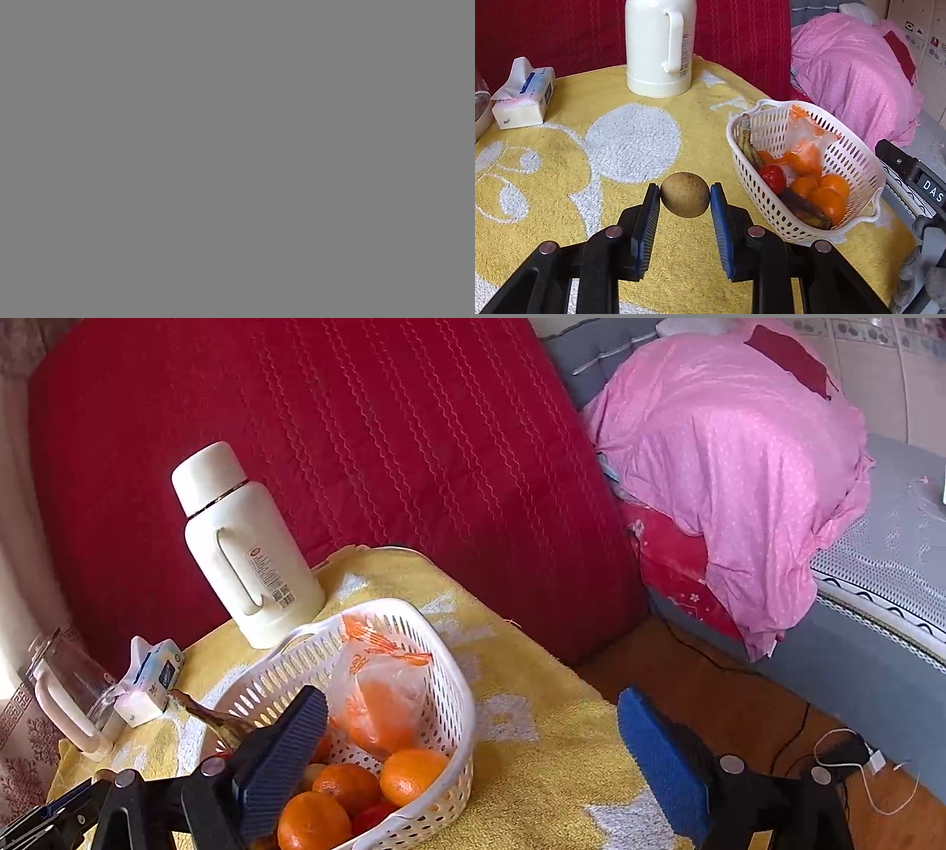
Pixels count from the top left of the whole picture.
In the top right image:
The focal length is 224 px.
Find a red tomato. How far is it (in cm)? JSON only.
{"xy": [772, 176], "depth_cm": 17.3}
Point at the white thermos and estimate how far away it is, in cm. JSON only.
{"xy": [659, 23], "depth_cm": 30.7}
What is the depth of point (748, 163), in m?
0.18
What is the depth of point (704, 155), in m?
0.28
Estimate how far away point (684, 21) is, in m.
0.32
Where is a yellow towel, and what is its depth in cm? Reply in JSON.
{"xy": [578, 184], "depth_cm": 23.2}
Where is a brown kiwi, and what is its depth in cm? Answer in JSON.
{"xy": [685, 194], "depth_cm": 11.7}
